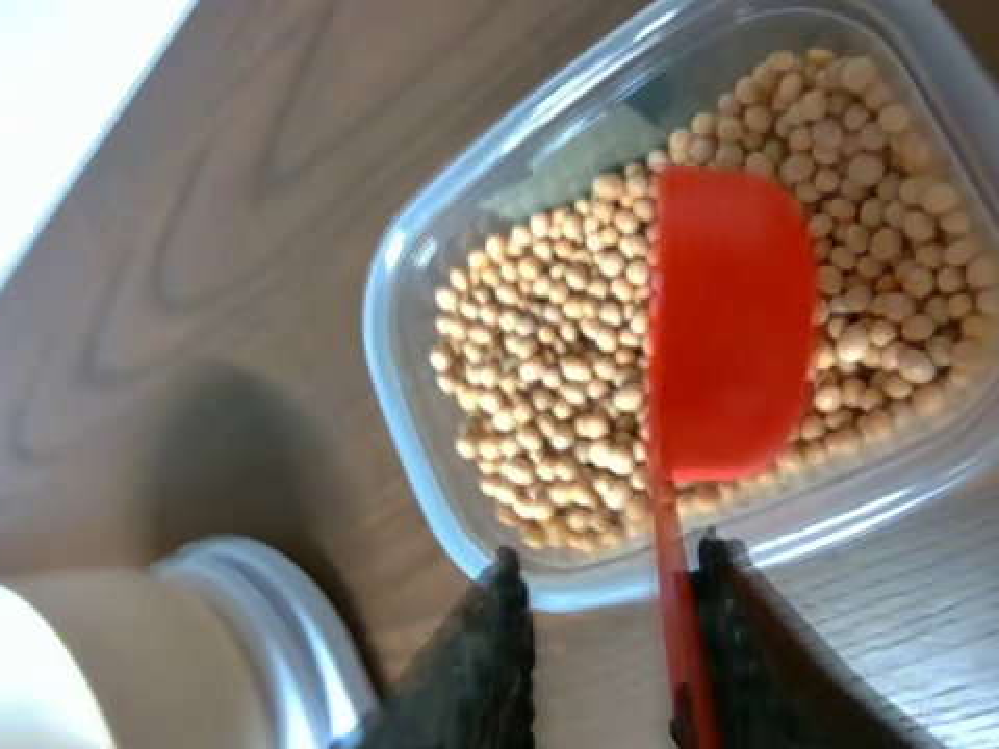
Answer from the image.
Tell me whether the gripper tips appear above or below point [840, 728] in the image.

above

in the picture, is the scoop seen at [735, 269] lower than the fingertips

no

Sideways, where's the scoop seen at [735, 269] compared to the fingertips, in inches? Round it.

right 1in

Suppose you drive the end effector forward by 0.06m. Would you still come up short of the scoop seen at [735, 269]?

no

